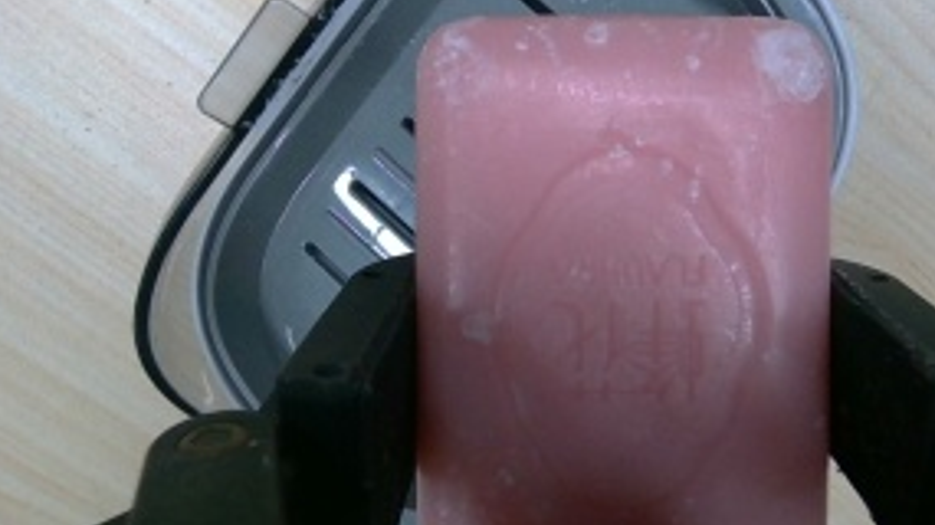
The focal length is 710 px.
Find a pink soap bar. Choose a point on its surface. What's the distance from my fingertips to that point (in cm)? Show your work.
Where the fingertips would meet: at (609, 317), depth ≈ 11.2 cm
Pink soap bar: at (624, 132), depth ≈ 8.2 cm
Forward = object depth − fingertip depth = 8.2 − 11.2 = -3.0 cm
Right of the fingertips ≈ -0.1 cm
Down from the fingertips ≈ -2.3 cm
Distance = √(forward² + right² + down²) = √((-3.0)² + (-0.1)² + (-2.3)²) = 3.8 cm
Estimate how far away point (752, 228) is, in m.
0.083
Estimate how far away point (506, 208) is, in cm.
8.3
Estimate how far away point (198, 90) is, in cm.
16.1
